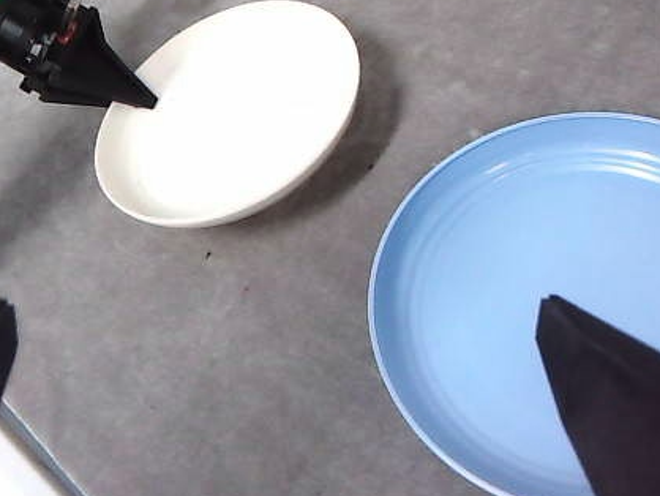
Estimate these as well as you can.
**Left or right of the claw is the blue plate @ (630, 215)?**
right

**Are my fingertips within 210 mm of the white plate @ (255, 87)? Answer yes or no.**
No.

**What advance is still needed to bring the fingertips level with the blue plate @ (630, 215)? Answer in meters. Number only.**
0.216

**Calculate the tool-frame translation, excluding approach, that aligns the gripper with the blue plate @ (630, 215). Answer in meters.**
right: 0.176, then down: 0.088

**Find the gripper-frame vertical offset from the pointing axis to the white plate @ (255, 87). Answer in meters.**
down: 0.072

